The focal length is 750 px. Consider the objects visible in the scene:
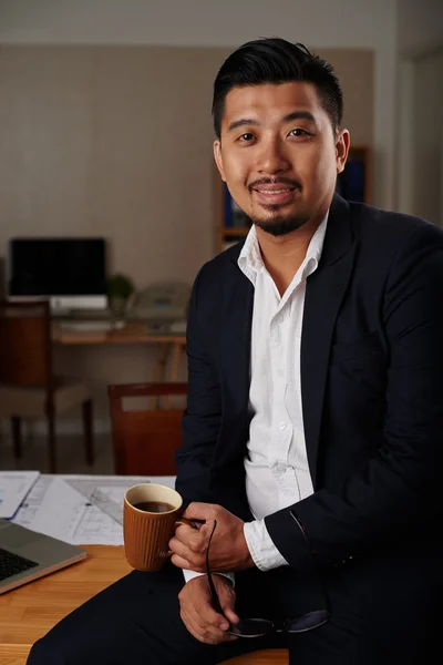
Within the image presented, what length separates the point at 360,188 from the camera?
5035 mm

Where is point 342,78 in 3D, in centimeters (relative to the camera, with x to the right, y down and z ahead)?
(82, -172, 508)

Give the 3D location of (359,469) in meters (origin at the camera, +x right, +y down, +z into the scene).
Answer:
(0.24, 0.23, 1.28)

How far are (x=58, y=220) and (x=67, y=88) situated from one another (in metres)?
0.88

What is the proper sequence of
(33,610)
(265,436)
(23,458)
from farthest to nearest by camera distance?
(23,458), (265,436), (33,610)

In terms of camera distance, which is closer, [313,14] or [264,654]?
[264,654]

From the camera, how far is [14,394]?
13.5ft

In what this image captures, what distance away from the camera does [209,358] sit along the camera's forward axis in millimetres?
1489

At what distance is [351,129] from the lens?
512 cm

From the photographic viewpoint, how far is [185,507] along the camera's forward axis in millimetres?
1426

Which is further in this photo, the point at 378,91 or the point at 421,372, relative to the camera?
the point at 378,91

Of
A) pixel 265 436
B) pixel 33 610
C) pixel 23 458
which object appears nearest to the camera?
pixel 33 610

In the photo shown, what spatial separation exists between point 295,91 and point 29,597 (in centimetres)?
96

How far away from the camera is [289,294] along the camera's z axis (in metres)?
1.35

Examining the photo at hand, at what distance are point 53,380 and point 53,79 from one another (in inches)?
82.9

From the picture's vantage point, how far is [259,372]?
139 centimetres

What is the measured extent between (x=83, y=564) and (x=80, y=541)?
2.9 inches

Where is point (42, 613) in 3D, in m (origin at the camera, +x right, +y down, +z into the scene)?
(-0.28, 0.44, 1.17)

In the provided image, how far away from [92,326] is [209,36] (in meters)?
2.12

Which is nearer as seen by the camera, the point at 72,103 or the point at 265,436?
the point at 265,436

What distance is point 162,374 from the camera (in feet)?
16.6

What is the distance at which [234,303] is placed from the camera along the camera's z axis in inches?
57.4

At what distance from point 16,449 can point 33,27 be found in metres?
2.77
